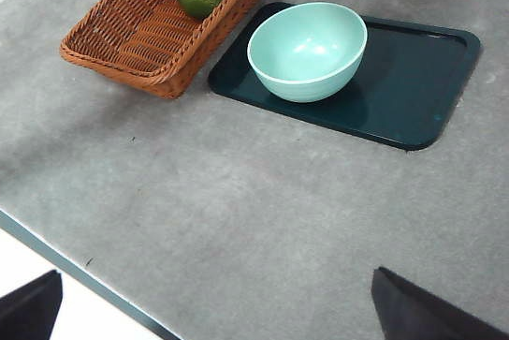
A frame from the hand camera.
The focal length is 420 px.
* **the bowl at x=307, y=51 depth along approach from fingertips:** 15.7 inches.
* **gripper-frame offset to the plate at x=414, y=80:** Right: 8.0 inches / up: 0.4 inches / forward: 13.4 inches.
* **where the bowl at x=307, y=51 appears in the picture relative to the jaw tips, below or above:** Above.
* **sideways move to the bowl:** Right: 4.1 inches.
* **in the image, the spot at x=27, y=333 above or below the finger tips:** Below.
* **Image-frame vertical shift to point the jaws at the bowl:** Up.
